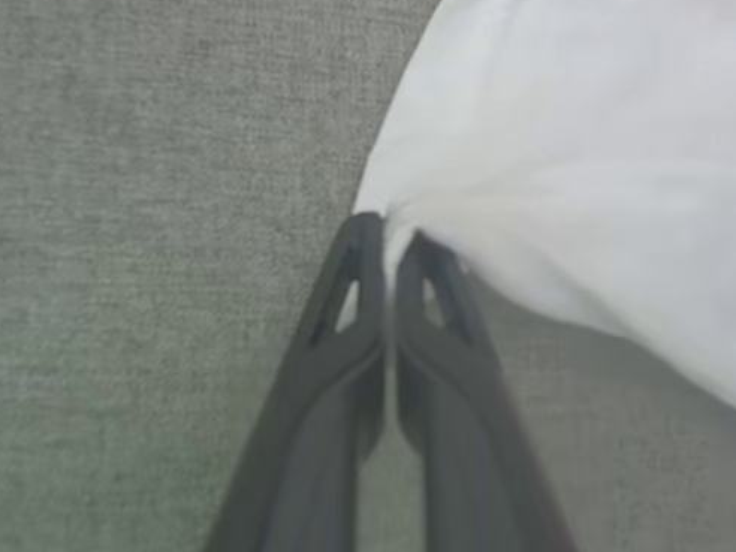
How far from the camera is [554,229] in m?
0.140

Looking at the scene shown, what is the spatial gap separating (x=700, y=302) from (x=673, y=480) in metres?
0.036

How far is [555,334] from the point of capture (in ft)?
0.481

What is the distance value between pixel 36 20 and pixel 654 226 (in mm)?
124

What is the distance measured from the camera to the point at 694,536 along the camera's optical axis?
148 millimetres

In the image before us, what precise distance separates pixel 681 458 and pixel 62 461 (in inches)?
4.51

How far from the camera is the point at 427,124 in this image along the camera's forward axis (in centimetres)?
14.0

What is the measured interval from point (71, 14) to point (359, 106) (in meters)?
0.055

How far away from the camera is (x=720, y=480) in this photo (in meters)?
0.150

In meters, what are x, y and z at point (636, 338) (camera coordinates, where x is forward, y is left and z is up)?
(0.145, -0.054, -0.012)

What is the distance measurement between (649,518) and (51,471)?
4.28 inches

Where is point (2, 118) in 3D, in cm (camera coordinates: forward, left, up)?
(12.7, 6.2, 2.7)

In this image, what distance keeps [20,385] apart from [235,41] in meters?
0.069

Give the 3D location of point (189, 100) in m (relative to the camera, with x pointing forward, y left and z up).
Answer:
(0.132, 0.032, 0.032)

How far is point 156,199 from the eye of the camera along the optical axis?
13.0 cm

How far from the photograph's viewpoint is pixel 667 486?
0.484ft

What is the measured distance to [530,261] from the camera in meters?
0.136

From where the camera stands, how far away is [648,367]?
150 mm
